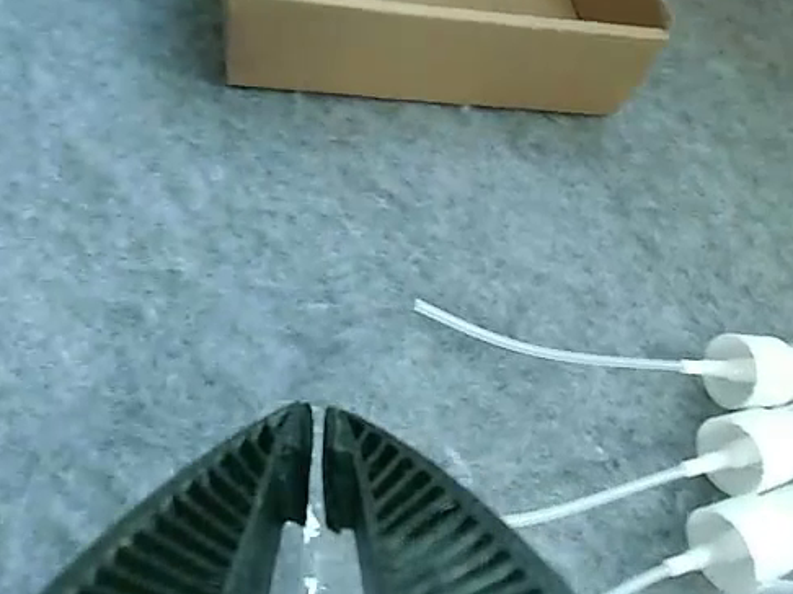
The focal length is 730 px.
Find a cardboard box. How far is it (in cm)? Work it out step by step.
Location: (496, 30)
Edge pixels: (225, 2), (661, 2)
Apparent size = 661 − 225 = 436 px
True size ≈ 15.4 cm
Depth = focal length × true size ÷ apparent size = 730 × 15.4 ÷ 436 = 25.8 cm
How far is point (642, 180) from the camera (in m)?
0.275
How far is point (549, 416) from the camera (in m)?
0.218
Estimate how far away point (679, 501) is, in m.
0.212
